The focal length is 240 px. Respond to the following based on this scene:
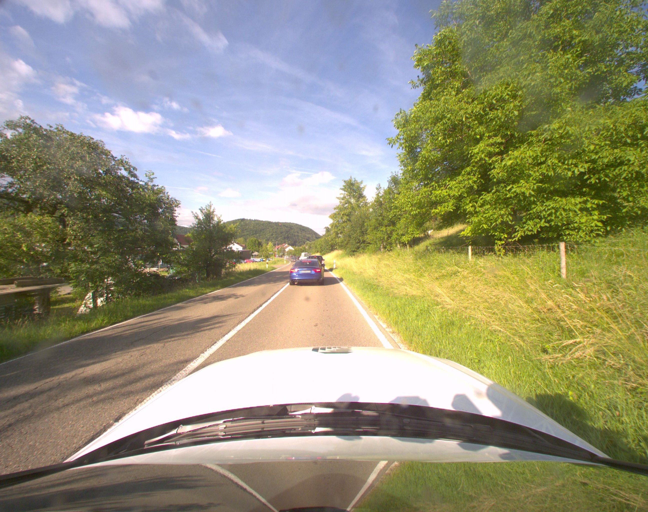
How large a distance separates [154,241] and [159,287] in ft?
7.81

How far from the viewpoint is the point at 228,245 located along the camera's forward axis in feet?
60.6

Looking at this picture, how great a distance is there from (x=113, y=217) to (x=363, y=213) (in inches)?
1168

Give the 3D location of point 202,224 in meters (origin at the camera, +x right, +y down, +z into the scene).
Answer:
(-8.71, -2.03, 16.72)

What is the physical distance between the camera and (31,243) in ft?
18.5

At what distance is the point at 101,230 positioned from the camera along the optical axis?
8705mm

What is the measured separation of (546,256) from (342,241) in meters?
35.9

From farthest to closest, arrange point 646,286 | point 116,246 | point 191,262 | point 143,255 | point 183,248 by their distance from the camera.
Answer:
1. point 191,262
2. point 183,248
3. point 143,255
4. point 116,246
5. point 646,286

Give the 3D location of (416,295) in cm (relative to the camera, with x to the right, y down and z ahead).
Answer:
(258, 118, 712)

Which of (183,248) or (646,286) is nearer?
(646,286)

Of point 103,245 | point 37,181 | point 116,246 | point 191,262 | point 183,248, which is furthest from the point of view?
point 191,262

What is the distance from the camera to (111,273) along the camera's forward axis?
360 inches

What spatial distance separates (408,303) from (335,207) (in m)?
35.9

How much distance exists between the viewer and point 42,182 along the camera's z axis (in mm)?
7219

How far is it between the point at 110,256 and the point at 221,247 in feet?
30.0

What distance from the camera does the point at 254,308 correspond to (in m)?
7.09

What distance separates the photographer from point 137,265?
9.40 meters

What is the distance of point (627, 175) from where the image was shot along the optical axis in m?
7.21

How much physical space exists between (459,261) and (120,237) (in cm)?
1305

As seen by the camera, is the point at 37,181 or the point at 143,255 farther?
the point at 143,255

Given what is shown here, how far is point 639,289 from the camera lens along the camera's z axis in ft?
10.6

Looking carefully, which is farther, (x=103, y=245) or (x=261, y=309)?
(x=103, y=245)

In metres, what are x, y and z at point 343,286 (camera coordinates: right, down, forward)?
(0.76, 1.58, 12.13)
